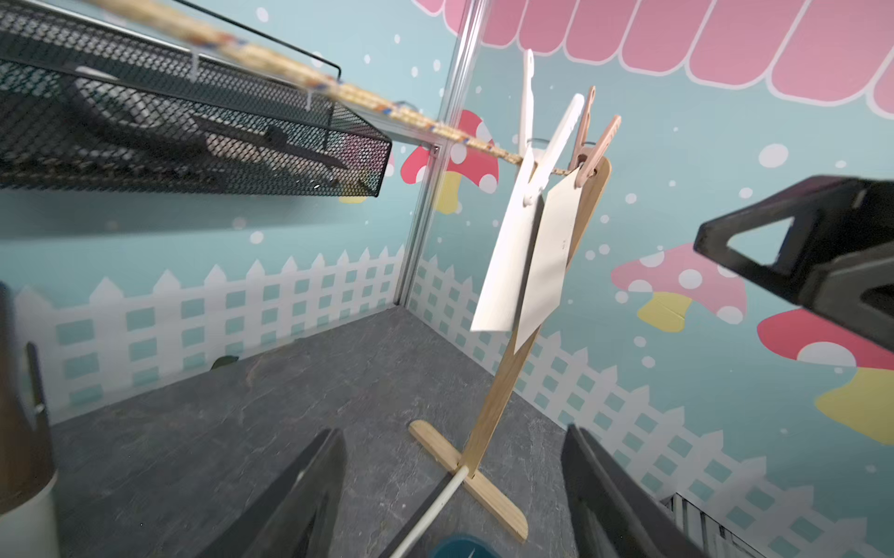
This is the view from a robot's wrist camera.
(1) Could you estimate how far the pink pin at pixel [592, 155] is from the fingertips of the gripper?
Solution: About 25.0 cm.
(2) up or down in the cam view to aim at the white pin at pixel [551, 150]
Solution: Up.
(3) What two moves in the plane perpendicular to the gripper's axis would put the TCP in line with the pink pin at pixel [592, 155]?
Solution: 11.9 cm to the right and 5.1 cm up.
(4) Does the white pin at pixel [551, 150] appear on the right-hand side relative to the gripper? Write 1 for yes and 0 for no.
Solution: 1
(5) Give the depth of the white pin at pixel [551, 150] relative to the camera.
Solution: About 18.9 cm.
